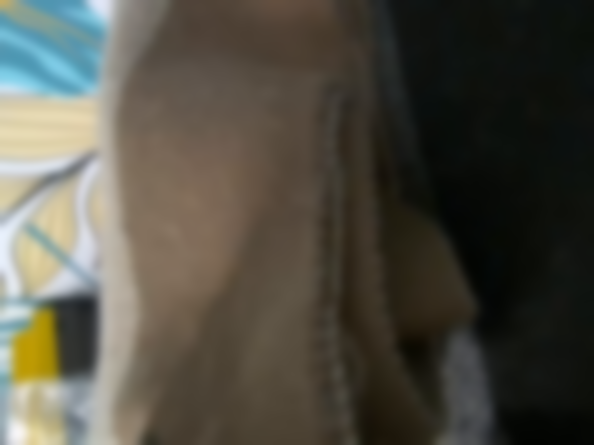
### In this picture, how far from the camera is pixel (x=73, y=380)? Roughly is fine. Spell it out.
five hundred forty-two millimetres

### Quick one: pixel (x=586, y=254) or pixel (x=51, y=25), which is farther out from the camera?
pixel (x=51, y=25)

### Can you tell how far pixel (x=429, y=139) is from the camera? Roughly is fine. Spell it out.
one hundred one millimetres

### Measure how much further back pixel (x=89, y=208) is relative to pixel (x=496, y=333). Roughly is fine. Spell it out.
four hundred forty-four millimetres

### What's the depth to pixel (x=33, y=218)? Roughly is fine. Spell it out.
five hundred sixteen millimetres

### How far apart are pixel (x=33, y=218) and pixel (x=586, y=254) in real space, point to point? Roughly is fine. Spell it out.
five hundred fifty-four millimetres

